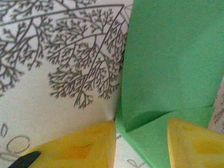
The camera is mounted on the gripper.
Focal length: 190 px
### How far forward, along the gripper's axis, is the long folded strip located at <181, 38> from the tips of the jaws in mm?
About 37 mm.

### how far should the hand go to the side and up or down to be in front of the long folded strip located at <181, 38>
Report lengths in mm.
23 mm right; 33 mm up.

